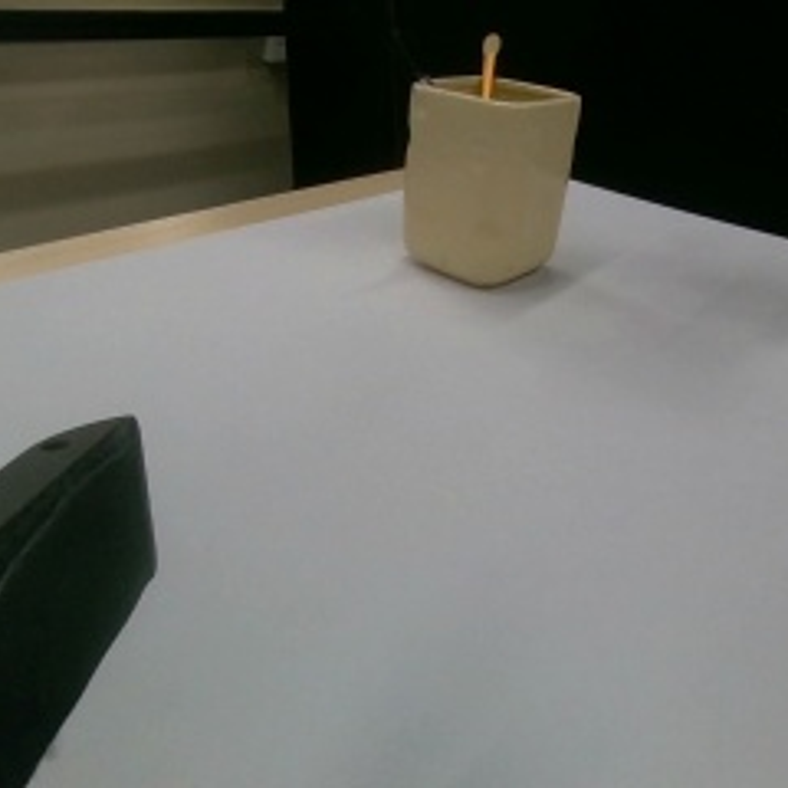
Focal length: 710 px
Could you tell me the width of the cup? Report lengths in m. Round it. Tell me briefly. A grasp on the cup requires a jaw opening of about 0.10 m.
